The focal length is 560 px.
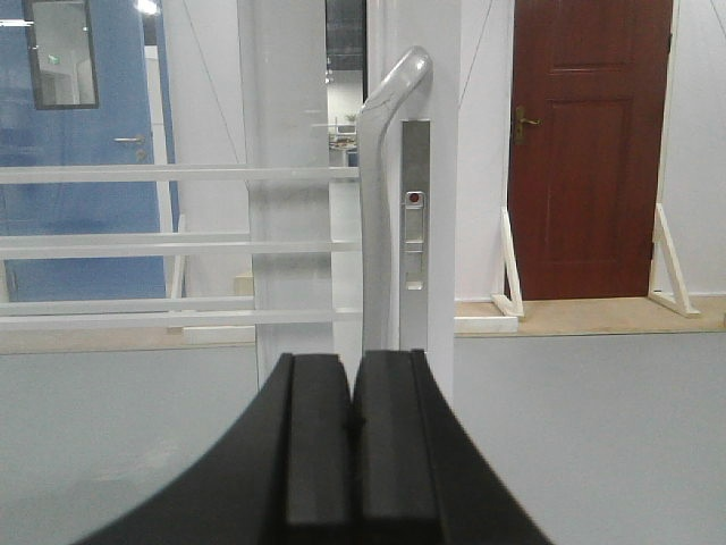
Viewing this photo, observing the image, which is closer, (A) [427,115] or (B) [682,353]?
(A) [427,115]

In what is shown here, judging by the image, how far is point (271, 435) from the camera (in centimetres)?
9.2

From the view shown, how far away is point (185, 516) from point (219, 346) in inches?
19.11

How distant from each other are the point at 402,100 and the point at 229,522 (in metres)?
0.430

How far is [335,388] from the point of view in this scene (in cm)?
10.5

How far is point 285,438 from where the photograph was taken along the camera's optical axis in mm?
91

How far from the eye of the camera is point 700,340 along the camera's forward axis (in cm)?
254.7

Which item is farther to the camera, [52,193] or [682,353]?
[682,353]

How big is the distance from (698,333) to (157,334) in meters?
2.771

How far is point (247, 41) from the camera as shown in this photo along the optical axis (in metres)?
0.522

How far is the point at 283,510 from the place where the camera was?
77mm

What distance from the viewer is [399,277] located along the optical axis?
519mm

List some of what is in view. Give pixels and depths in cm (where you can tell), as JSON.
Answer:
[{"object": "brown door", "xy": [584, 148]}, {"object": "handle", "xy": [381, 172], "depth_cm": 48.4}]

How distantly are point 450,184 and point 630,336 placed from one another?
2.486m

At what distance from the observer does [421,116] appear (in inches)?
19.65

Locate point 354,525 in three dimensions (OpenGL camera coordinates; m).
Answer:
(0.001, -0.038, -0.077)

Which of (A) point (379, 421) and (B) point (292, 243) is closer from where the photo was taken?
(A) point (379, 421)

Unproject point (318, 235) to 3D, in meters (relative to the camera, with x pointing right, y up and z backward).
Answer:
(-0.028, 0.011, -0.509)
